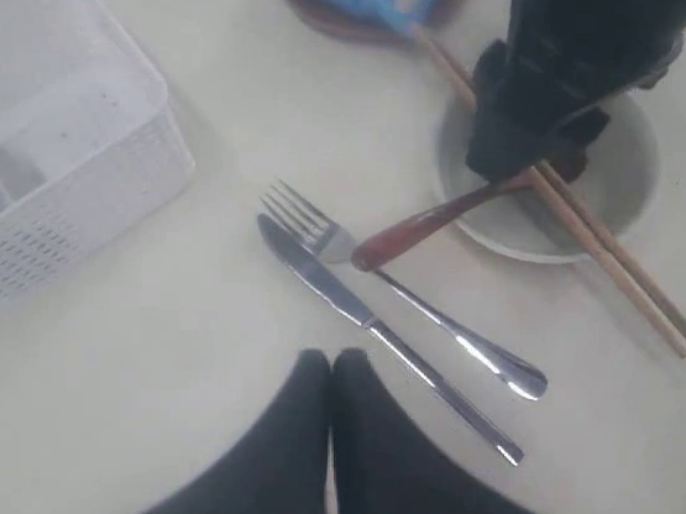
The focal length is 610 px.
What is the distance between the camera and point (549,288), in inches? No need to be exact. That's 14 inches.
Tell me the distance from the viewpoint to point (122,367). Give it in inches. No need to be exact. Depth: 15 inches.
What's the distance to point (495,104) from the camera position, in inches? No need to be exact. 11 inches or so.
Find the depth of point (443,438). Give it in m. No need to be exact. 0.35 metres, roughly.
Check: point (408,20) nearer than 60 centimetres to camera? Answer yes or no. yes
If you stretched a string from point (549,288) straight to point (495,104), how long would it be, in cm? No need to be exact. I'd say 14 centimetres.
